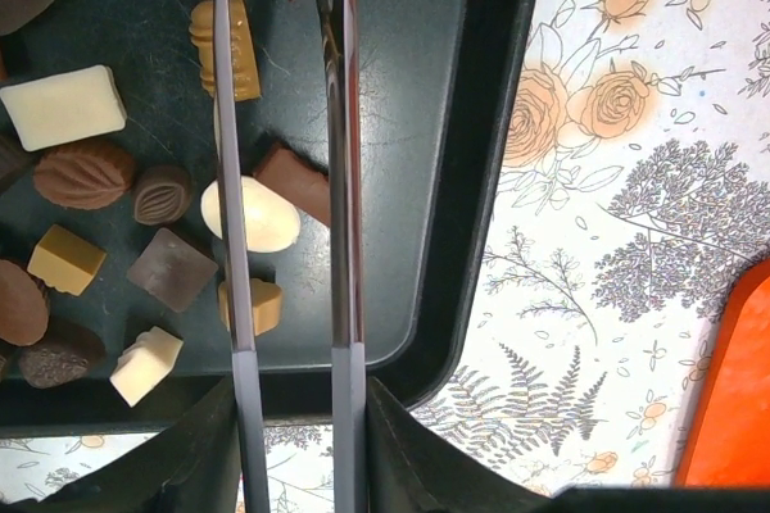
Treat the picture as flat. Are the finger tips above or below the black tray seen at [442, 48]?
below
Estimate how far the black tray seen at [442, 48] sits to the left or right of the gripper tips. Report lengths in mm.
51 mm right
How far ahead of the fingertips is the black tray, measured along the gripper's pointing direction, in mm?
125 mm
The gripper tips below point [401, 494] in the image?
no
